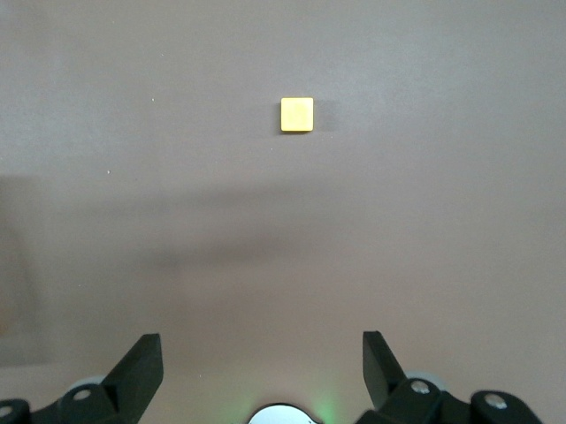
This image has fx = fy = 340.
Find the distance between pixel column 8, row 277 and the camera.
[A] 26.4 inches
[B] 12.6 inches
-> [A]
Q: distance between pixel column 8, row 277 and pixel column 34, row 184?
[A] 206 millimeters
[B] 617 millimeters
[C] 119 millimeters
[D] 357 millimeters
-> [A]
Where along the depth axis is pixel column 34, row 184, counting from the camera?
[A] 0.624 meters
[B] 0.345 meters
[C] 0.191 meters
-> [A]
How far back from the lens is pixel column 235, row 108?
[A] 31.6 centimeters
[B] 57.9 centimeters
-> [B]
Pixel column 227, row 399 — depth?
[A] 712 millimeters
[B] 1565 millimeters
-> [A]
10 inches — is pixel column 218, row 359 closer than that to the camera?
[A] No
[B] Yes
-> [A]
